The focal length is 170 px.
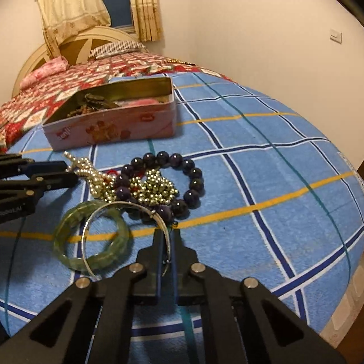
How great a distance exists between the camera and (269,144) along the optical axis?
204mm

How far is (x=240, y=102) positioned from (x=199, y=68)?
431 mm

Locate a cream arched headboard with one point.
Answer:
(85, 42)

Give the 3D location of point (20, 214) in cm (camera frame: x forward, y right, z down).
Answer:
(8.2, -11.8, 2.2)

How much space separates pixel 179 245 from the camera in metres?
0.096

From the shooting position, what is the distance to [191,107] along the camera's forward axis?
275 mm

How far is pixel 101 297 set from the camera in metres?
0.055

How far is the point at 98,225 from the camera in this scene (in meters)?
0.131

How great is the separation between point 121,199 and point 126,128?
4.19 inches

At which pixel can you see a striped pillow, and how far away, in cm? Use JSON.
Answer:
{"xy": [116, 48], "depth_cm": 136.3}

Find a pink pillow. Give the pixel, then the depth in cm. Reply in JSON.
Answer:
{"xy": [44, 71], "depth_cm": 106.4}

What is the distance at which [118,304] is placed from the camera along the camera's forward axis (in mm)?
48

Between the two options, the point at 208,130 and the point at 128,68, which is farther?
the point at 128,68

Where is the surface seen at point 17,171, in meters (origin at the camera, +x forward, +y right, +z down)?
(0.120, -0.175, -0.015)

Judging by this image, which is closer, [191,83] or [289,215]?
[289,215]

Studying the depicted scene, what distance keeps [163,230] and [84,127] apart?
0.565 feet

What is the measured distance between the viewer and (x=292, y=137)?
0.704 ft

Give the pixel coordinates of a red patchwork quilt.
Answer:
[66, 83]

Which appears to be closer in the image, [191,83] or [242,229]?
[242,229]

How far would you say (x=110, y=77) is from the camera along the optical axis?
45.7cm

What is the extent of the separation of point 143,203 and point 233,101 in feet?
0.869
